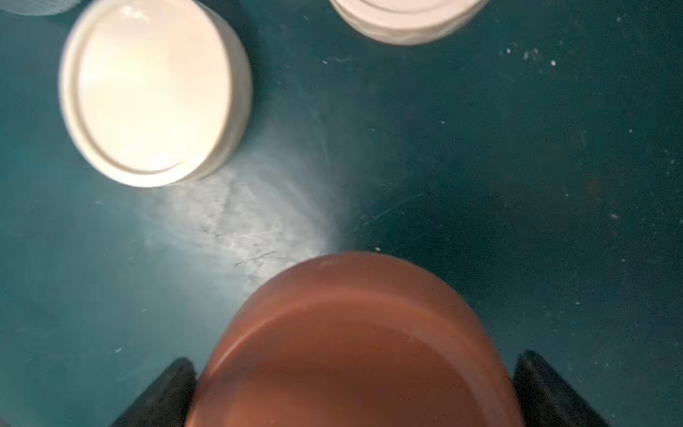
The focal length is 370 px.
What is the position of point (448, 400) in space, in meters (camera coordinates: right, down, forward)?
(0.022, 0.034, 0.078)

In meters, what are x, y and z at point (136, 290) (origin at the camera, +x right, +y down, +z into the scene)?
(-0.102, 0.034, 0.187)

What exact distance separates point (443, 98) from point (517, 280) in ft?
0.251

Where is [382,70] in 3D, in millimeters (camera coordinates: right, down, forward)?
(18, -57, 150)

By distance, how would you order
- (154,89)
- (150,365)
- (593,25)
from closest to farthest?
1. (593,25)
2. (154,89)
3. (150,365)

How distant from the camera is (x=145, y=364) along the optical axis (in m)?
0.192

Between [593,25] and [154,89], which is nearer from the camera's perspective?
[593,25]

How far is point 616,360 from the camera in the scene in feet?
0.499

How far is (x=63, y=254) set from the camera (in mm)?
192

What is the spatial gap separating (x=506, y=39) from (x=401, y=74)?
4.3 centimetres

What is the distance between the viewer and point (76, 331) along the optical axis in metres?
0.197

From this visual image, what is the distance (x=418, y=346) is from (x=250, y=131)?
12.1 centimetres

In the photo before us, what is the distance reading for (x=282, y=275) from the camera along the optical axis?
0.284 feet

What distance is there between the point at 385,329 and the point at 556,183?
0.356ft

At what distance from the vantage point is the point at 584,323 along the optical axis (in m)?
0.152

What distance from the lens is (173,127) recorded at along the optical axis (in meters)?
0.155

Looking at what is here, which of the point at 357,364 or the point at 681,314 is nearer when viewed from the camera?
the point at 357,364

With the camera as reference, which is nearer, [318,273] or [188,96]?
[318,273]

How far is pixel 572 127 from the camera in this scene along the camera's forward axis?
5.53 inches

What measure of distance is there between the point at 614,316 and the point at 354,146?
12.2 centimetres

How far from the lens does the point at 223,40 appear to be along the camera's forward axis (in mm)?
144

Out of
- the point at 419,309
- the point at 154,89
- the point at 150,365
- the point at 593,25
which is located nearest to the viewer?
the point at 419,309

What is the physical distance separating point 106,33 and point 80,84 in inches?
0.93
